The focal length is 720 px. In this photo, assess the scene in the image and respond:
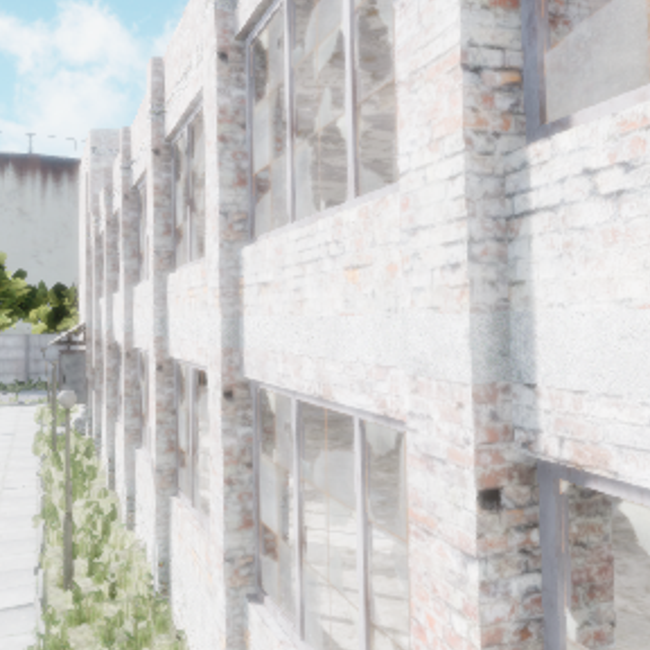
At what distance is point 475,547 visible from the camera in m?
3.17

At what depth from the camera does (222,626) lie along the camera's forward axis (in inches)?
294

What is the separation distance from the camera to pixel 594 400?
277cm

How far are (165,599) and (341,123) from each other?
803 cm

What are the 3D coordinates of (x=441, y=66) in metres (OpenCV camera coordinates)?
(0.52, -1.19, 3.27)

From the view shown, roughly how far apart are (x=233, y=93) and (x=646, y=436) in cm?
591

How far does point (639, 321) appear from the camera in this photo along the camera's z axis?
255 cm

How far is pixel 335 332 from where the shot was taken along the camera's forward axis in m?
5.04

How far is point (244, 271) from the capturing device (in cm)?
715

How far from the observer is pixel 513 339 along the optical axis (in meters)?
3.20

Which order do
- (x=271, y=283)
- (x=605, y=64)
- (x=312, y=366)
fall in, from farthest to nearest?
1. (x=605, y=64)
2. (x=271, y=283)
3. (x=312, y=366)

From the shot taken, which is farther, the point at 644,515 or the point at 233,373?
the point at 644,515

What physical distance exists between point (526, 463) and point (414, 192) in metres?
1.35

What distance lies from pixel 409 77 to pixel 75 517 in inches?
633

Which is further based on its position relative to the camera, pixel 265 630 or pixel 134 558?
pixel 134 558

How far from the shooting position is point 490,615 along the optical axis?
10.4 feet

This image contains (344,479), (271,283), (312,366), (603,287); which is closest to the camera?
(603,287)

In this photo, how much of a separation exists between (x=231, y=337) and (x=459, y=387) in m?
4.40

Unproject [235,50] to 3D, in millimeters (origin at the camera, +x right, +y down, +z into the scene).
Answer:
(-949, -2886, 7343)

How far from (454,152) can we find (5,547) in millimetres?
14814

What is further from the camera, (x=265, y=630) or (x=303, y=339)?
(x=265, y=630)

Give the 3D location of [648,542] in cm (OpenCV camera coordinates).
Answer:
(480, 322, 1145)

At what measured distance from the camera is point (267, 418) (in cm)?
751
